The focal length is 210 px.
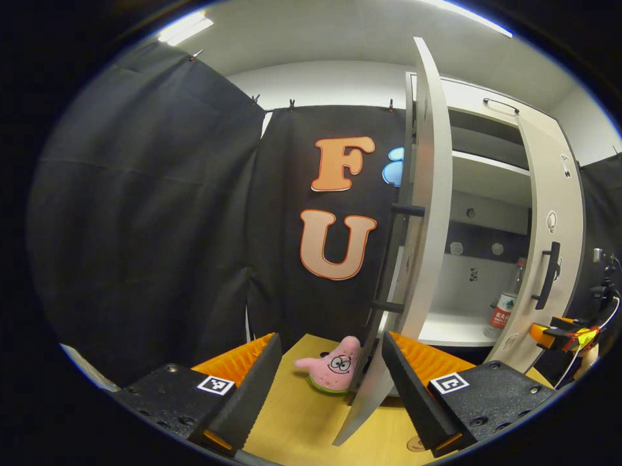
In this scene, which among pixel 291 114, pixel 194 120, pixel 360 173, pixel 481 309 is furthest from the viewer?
pixel 291 114

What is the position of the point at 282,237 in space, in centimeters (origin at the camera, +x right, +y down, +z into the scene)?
(-13.2, 2.1, 93.5)

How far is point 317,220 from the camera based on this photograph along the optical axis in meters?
0.873

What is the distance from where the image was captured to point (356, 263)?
0.808m

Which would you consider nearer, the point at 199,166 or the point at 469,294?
the point at 469,294

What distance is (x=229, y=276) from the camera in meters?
0.792

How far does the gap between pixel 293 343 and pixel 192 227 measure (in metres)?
0.756

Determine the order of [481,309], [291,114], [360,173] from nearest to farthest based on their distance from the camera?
[481,309] → [360,173] → [291,114]

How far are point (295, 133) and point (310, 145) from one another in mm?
137

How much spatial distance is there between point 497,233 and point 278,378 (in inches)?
35.78

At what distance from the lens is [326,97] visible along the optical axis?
3.082 ft

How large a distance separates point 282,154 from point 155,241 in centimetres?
72.6

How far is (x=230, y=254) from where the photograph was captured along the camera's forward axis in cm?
80.3

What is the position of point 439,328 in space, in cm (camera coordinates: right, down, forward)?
(29.4, 25.6, 36.7)

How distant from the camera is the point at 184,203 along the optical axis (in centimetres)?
60.9

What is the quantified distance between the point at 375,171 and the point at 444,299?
0.630 m

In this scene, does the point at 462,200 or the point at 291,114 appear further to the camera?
the point at 291,114

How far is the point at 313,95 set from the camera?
968 millimetres

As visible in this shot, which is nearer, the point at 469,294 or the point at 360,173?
the point at 469,294

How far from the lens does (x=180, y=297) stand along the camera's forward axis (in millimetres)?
578

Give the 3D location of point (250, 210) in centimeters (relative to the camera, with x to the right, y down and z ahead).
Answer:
(-27.1, -11.2, 89.0)

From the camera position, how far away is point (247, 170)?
88.2 cm

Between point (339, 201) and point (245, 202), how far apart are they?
0.406m
